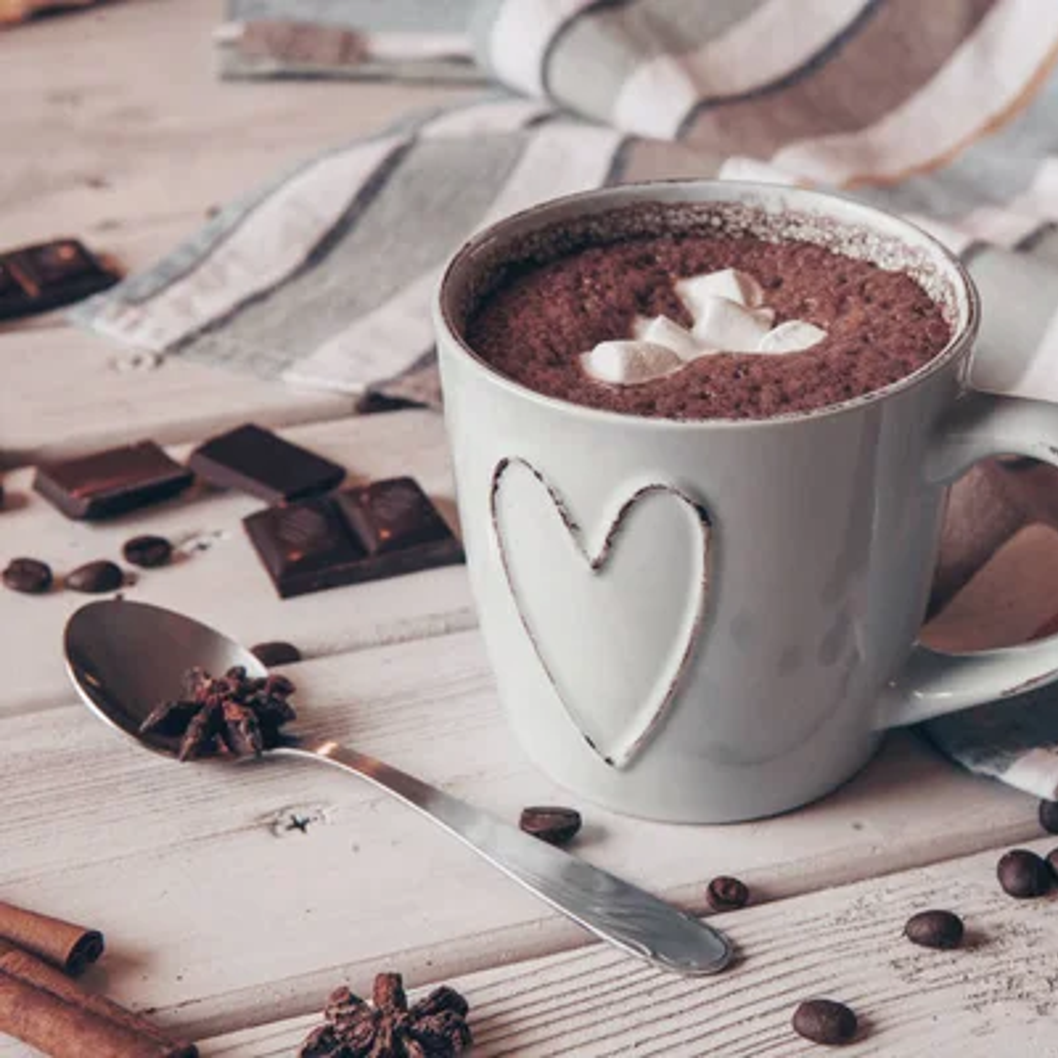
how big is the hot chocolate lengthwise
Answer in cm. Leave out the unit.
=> 8.3
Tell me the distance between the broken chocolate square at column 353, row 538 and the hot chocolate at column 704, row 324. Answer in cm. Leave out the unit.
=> 10.5
